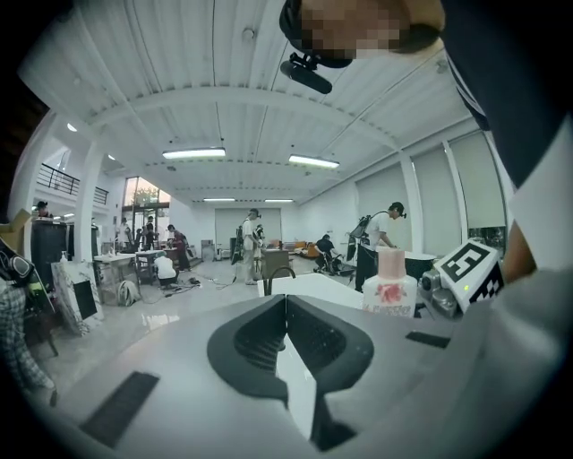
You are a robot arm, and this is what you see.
how far away is the spot at (185,125) from the camera in this shot
Around 1.67 metres.
how far away is the spot at (256,170) from the camera in this shot
Around 3.74 metres.
how far away is the spot at (281,172) from the camera in this shot
Around 3.94 metres.
how far away is the spot at (363,135) from the camera in this shot
Around 2.23 metres.
how far away is the spot at (237,109) from the camera in this shot
Around 1.61 metres.
